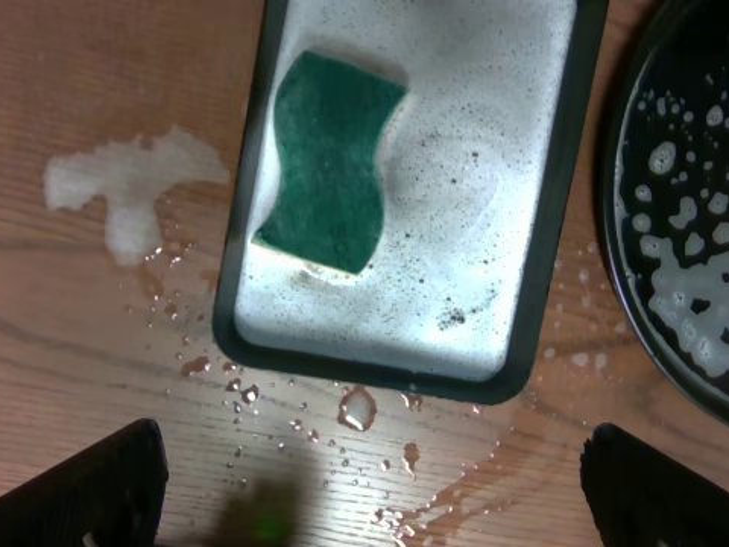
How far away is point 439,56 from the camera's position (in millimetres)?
300

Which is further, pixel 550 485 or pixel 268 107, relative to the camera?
pixel 550 485

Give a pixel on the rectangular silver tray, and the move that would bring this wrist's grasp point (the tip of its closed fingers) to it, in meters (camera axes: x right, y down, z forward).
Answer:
(494,228), offset (0.080, -0.062, 0.214)

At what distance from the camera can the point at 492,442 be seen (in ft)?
1.093

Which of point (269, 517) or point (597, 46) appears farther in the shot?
point (269, 517)

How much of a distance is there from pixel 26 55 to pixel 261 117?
0.498ft

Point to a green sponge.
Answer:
(334, 160)

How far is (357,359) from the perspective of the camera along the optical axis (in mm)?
310

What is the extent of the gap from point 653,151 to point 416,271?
0.175 metres

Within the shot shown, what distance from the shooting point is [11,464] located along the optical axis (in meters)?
0.320

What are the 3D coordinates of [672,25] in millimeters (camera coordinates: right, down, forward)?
(197, -159, 307)

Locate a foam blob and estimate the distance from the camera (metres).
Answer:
(129, 181), 0.307 metres

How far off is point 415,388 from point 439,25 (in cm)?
22.1

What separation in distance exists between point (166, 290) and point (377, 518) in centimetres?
20.7

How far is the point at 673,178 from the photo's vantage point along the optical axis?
0.318 meters

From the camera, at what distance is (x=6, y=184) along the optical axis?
12.00 inches

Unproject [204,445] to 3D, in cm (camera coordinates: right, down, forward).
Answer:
(-10.5, 11.3, 32.5)

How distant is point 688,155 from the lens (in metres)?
0.316

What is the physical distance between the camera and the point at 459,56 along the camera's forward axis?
30.1 cm
